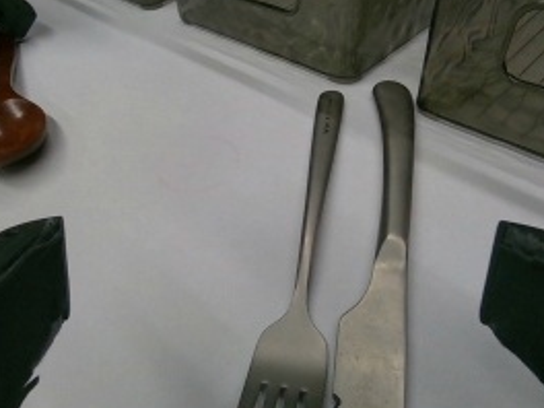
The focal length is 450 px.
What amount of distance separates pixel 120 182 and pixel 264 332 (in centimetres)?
10.3

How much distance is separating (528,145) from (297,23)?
0.408 ft

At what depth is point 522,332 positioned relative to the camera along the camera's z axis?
0.274 feet

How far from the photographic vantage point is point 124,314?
15.6cm

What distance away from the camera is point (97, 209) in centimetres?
19.3

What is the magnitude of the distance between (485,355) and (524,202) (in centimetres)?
6.9

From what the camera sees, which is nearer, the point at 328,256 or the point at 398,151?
the point at 328,256

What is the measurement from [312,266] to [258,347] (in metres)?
0.037

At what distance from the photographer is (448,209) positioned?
0.593ft

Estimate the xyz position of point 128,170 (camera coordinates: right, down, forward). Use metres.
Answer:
(-0.069, -0.016, 0.209)

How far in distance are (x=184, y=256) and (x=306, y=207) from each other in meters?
0.053

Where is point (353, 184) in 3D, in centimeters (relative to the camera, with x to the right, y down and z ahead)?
(3.4, -0.8, 19.3)

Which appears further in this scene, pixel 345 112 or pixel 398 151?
pixel 345 112

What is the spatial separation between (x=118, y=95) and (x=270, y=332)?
0.174 meters

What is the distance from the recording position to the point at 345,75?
24.0 cm

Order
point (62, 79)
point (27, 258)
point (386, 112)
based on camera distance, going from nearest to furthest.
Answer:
1. point (27, 258)
2. point (386, 112)
3. point (62, 79)

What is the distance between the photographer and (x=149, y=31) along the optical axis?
1.006ft

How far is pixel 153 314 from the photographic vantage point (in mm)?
156

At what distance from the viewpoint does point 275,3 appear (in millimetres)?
242

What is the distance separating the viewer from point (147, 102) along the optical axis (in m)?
0.247

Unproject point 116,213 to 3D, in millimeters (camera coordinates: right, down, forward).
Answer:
(-68, 4, 191)

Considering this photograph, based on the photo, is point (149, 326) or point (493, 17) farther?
point (493, 17)

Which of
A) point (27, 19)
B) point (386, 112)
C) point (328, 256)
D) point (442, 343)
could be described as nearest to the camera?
point (442, 343)
